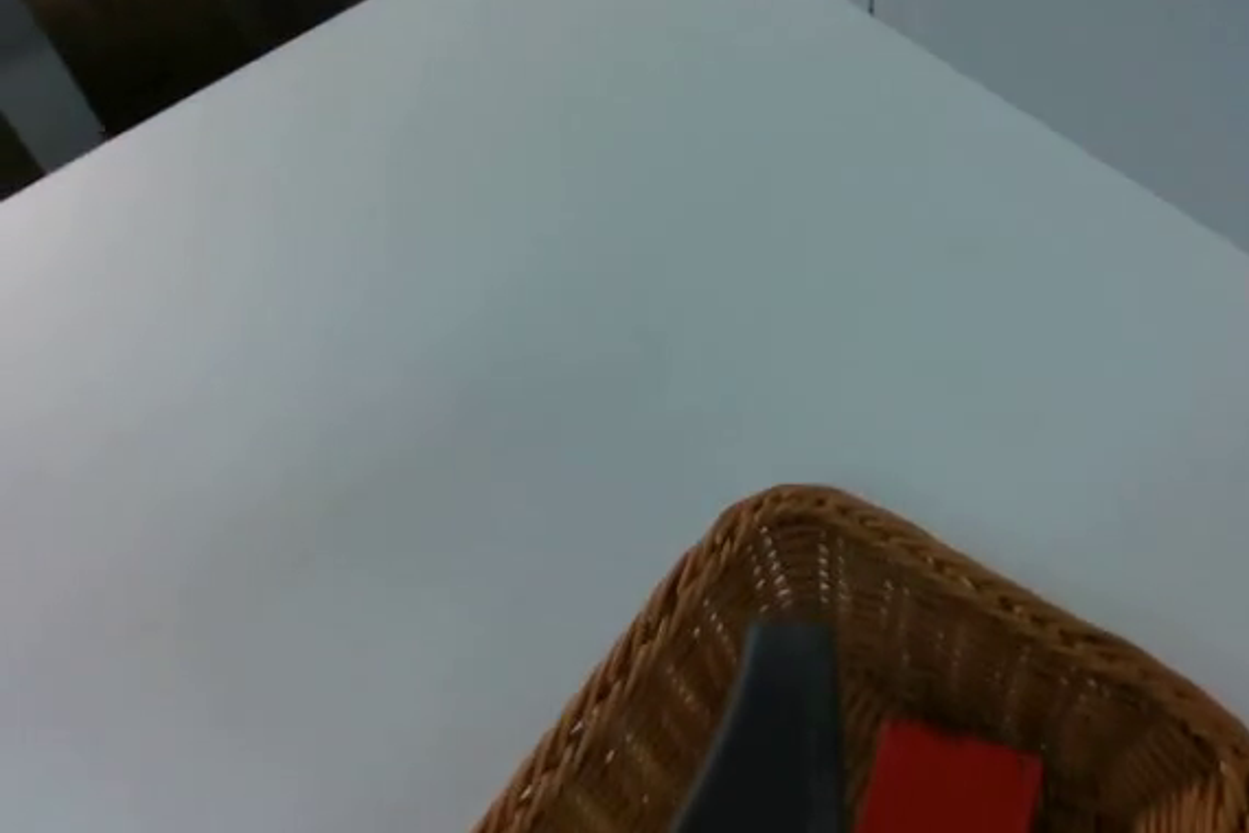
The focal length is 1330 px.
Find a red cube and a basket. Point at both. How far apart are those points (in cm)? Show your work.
Red cube: pixel (945, 785), depth ≈ 41.0 cm
Basket: pixel (660, 658), depth ≈ 44.2 cm
Offset in the image plane ≈ 9.3 cm
Depth offset = 44.2 − 41.0 = 3.2 cm
Total distance = √(offset in the image plane² + depth offset²) = √(9.3² + 3.2²) = 9.8 cm
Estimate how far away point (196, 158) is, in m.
0.702
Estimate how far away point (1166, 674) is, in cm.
42.3
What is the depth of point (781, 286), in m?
0.616
